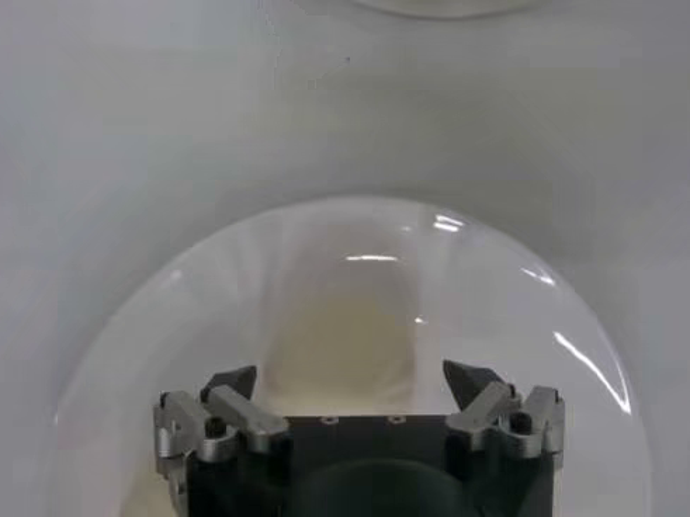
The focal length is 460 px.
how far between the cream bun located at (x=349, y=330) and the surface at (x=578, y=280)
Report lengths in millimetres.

Roughly 137 mm.

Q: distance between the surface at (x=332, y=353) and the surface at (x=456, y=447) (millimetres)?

108 mm

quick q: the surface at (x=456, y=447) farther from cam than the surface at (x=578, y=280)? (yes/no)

no

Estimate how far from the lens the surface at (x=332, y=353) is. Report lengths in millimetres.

247 mm from the camera.

